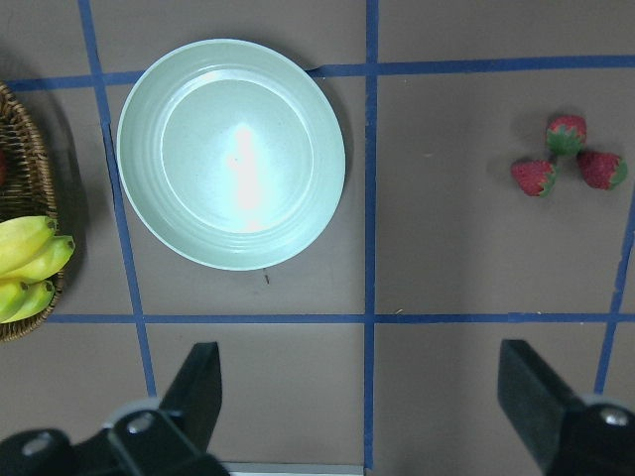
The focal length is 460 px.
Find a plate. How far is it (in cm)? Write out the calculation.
Position in the image: (230, 144)
Edge pixels: (231, 40), (231, 269)
Apparent size = 269 - 40 = 229 px
Actual size: about 19.5 cm
Distance = focal length * actual size / apparent size = 460 * 19.5 / 229 = 39.2 cm
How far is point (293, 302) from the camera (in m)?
0.466
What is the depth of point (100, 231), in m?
0.451
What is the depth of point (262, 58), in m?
0.371
